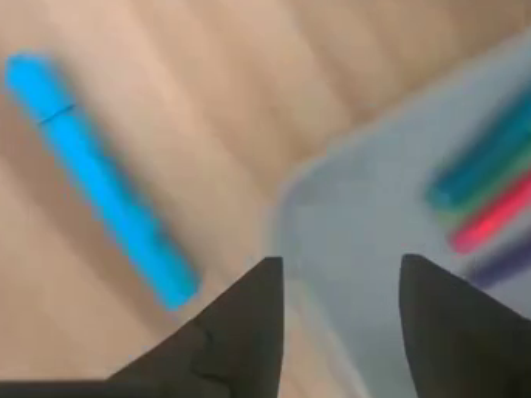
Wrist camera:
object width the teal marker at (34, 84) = 0.6 in
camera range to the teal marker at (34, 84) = 7.9 in
